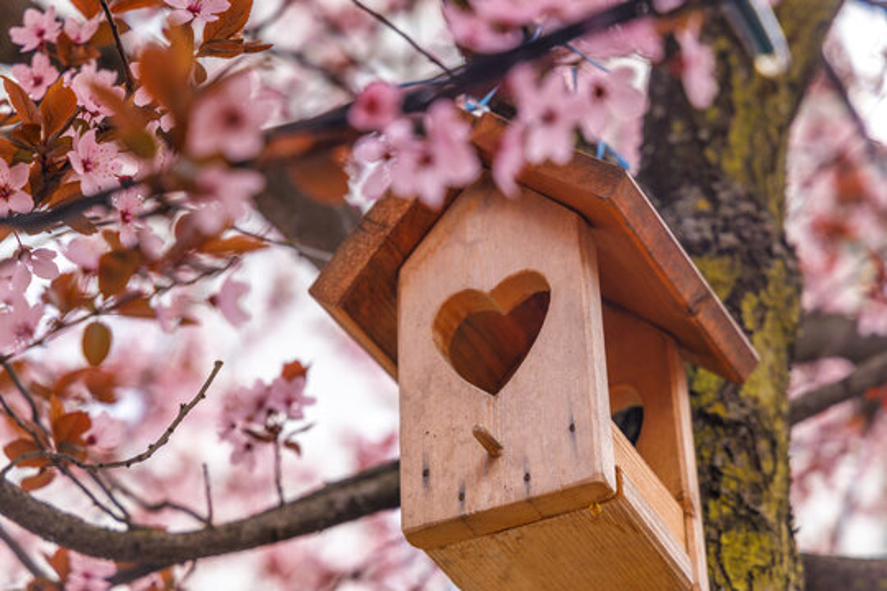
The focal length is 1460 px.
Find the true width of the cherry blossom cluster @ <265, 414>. 1.8 inches
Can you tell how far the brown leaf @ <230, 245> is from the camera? 25.0 inches
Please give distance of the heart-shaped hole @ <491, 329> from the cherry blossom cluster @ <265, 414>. 5.5 inches
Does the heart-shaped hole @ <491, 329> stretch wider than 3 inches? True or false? false
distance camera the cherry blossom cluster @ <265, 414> 30.3 inches
